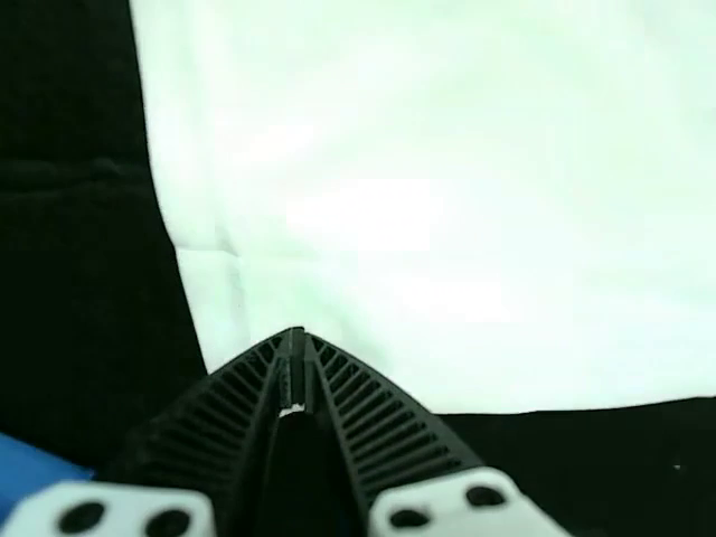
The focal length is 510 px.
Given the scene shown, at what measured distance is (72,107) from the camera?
0.145 metres

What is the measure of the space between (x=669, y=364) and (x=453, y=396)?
73 millimetres

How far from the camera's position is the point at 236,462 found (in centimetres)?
8.5

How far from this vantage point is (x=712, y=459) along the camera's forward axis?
0.571ft

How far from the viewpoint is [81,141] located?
0.148 metres

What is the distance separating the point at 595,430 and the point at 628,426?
0.011 meters

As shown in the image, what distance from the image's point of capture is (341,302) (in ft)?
0.542

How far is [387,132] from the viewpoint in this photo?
6.10 inches

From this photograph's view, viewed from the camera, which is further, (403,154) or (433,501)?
(403,154)

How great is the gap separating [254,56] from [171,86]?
0.025m

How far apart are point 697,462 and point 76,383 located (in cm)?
21.2

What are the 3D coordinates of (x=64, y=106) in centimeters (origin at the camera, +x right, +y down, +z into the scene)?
(-7.9, -4.3, 14.4)

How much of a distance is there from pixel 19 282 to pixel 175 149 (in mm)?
64

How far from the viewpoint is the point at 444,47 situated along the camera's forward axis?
14.8 centimetres

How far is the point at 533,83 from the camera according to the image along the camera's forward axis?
0.508 feet

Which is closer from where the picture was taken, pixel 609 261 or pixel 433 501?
pixel 433 501

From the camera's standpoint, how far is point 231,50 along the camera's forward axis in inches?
5.60

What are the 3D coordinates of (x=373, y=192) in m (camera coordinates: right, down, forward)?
(0.009, -0.021, 0.160)

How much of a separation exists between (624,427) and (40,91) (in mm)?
210

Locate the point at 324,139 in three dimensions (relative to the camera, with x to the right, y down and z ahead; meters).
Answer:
(-0.006, -0.037, 0.154)
